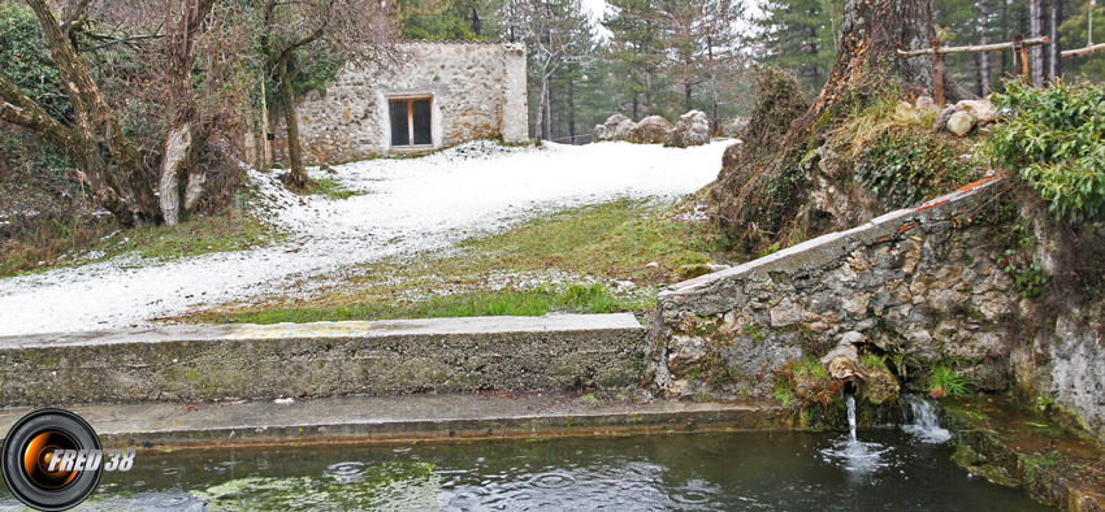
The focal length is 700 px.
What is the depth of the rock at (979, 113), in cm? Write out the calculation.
Opposite edges: (955, 108), (998, 108)
Actual size ≈ 35.3 cm
Apparent size = 998 - 955 = 43 px
Depth = focal length × actual size / apparent size = 700 × 35.3 / 43 = 574.7 cm
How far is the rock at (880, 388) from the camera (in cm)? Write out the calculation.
Opposite edges: (860, 388), (900, 388)
Actual size ≈ 25.5 cm
Apparent size = 900 - 860 = 40 px
Depth = focal length × actual size / apparent size = 700 × 25.5 / 40 = 446.2 cm
